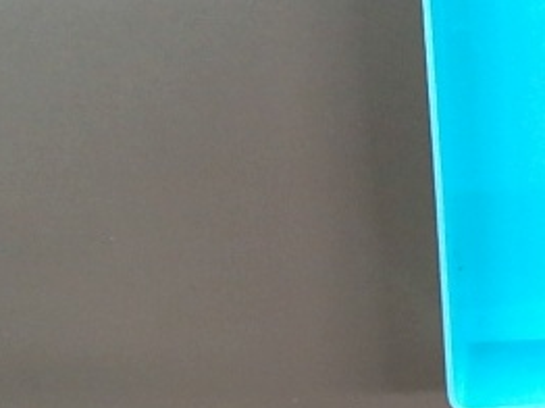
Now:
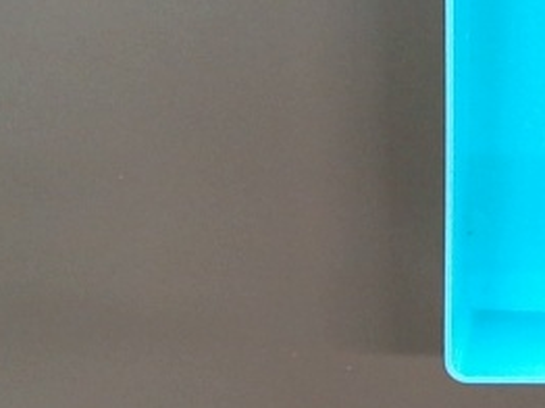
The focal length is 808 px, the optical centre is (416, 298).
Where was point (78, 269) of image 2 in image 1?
[74, 331]
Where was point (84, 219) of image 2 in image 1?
[77, 282]
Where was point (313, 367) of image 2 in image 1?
out of view
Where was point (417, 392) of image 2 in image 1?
out of view
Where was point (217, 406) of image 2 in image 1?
out of view
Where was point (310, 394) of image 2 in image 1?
out of view
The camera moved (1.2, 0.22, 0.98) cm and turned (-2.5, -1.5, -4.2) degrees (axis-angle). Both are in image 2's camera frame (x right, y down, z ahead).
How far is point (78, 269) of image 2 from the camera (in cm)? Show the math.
In image 1: (74, 331)
Lens distortion: small
Without the rotation = (74, 331) rotated by (2.5, 1.5, 4.2) degrees = (99, 272)
Parallax in x = 99 - 78 = 21 px
Pixels from centre = 99 - 416 = -317 px
Depth = (focal length · move right - pixels from centre · move ahead) / parallax = (808 · 1.2 - (-317) · 0.98) / 21 = (969.6 - (-310.66)) / 21 = 1280.26 / 21 = 61.0 cm
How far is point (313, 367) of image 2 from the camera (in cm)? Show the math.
In image 1: out of view, so can't triangulate
Estimated depth ≈ 62.5 cm
